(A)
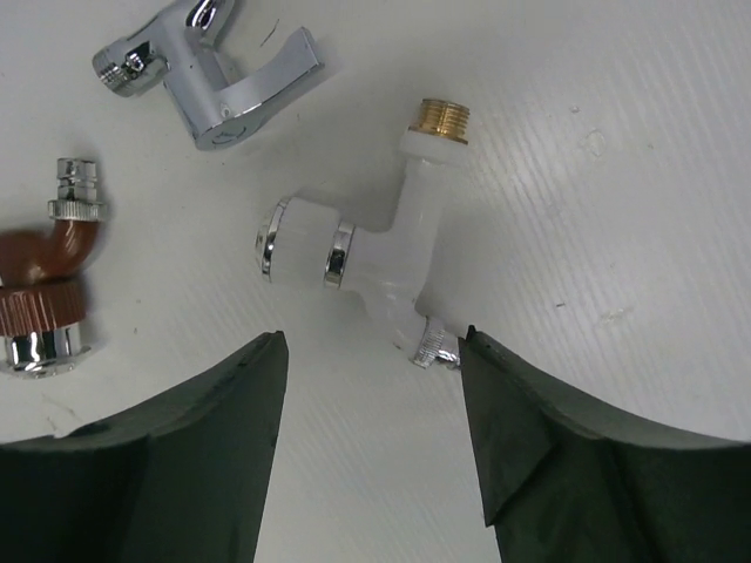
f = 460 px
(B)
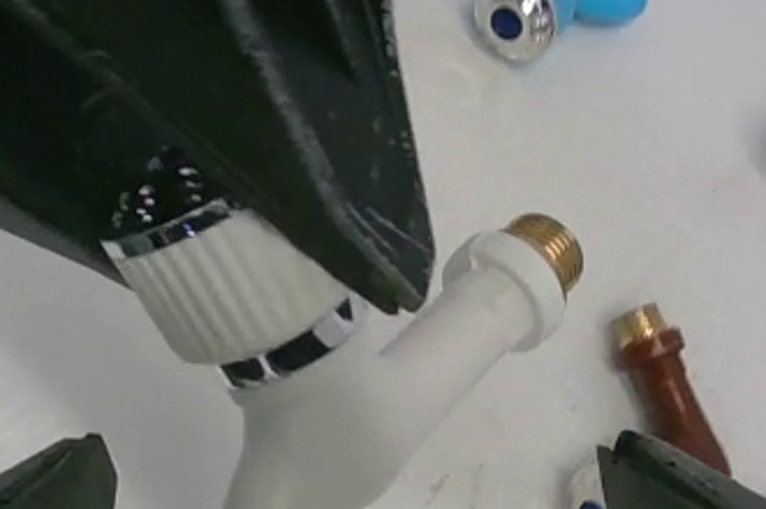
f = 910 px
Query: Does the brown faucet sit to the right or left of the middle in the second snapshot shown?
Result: right
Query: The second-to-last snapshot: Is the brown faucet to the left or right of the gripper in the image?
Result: left
